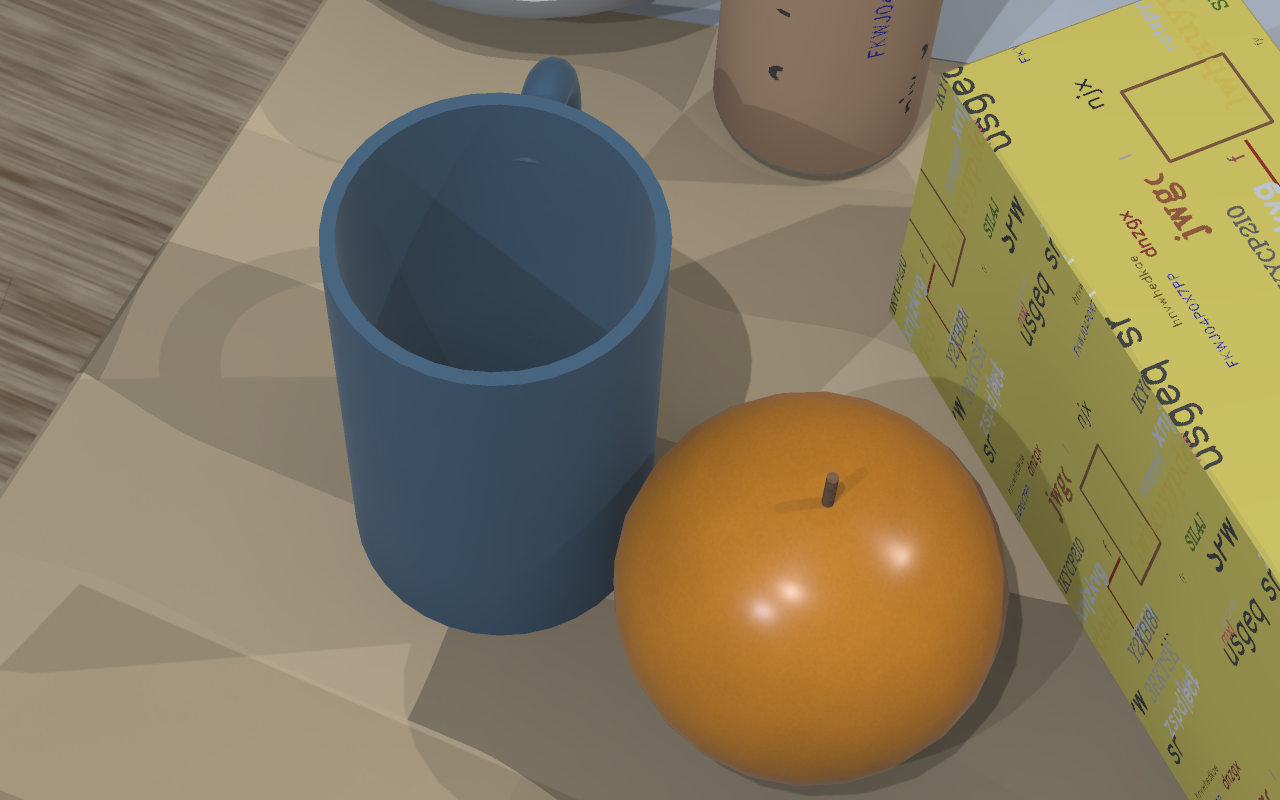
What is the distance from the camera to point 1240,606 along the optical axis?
1.599 ft

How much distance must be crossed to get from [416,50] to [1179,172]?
21.7 centimetres

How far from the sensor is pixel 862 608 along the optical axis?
1.601 ft

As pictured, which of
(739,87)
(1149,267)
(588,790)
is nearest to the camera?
(1149,267)

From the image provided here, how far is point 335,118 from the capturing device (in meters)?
0.632

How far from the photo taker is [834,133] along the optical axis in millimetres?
607

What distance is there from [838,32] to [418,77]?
0.122 metres

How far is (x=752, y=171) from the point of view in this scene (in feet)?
2.061

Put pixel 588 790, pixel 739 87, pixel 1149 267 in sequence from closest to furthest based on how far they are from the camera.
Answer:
pixel 1149 267 → pixel 588 790 → pixel 739 87

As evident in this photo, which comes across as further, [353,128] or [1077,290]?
[353,128]

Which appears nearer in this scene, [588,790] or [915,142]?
[588,790]

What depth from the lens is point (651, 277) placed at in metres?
0.479

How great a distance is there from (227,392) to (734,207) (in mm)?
134

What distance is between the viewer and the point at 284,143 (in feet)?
2.059

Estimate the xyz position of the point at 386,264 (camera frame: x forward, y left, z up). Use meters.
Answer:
(0.527, 0.054, 0.029)

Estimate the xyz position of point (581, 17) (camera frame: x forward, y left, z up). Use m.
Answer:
(0.651, 0.015, 0.100)

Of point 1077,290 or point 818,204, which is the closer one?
point 1077,290

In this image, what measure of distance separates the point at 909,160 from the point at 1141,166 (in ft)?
0.401

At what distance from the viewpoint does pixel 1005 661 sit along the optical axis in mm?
562

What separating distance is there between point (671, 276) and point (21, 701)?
0.184m

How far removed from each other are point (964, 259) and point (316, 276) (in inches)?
6.33

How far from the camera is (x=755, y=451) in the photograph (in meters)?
0.503

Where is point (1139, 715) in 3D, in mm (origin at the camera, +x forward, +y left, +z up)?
(555, -111, -70)
